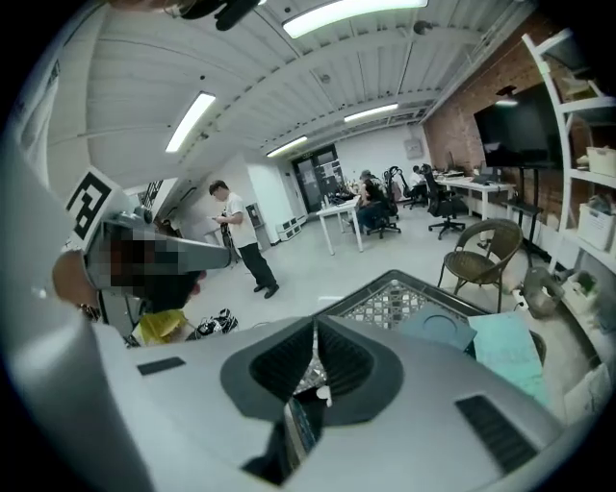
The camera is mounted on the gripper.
which nearer pixel (435, 290) vs pixel (248, 248)	pixel (435, 290)
table position in the image	(390, 300)
